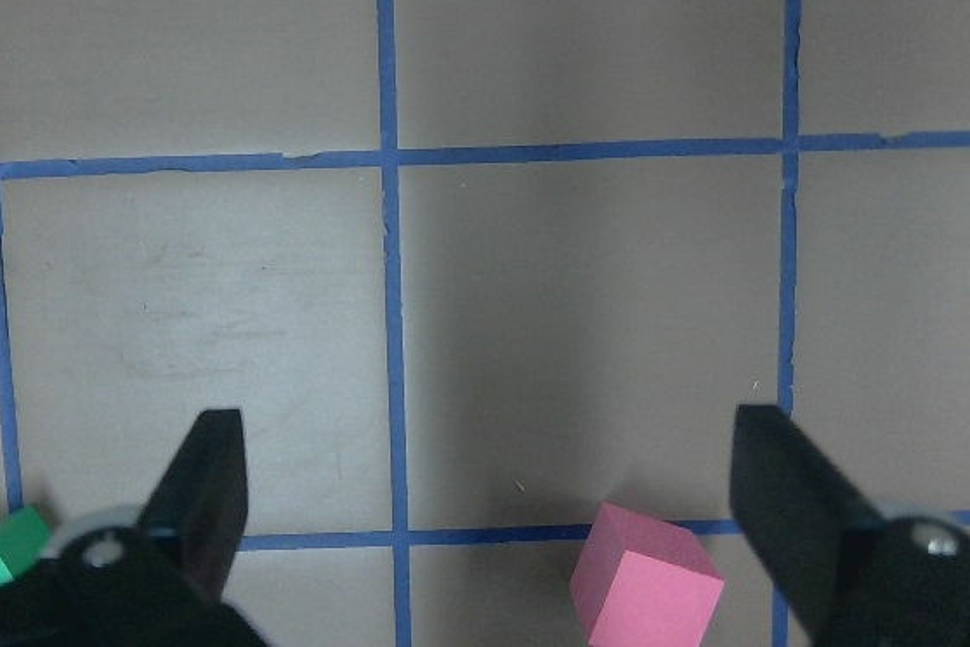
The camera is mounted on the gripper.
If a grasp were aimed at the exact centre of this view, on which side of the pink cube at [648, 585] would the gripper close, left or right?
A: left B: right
A: left
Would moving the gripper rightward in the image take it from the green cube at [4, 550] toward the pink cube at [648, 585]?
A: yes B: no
A: yes
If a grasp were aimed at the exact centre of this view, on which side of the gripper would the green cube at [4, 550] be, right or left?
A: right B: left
B: left
